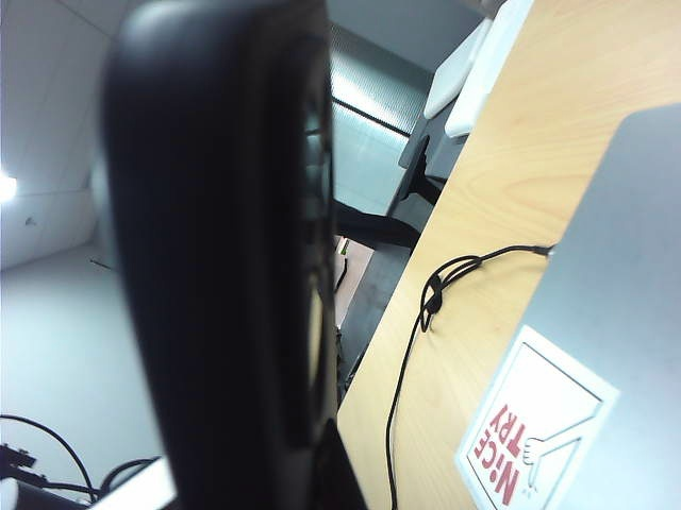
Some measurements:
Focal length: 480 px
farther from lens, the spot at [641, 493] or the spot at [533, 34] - The spot at [533, 34]
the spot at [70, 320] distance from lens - 3.6 m
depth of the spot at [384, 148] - 4.9 m
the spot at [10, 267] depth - 3.8 m
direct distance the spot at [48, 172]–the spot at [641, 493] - 4.4 m
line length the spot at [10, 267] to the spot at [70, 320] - 0.7 m
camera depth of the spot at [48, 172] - 3.8 m
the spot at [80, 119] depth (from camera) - 3.9 m
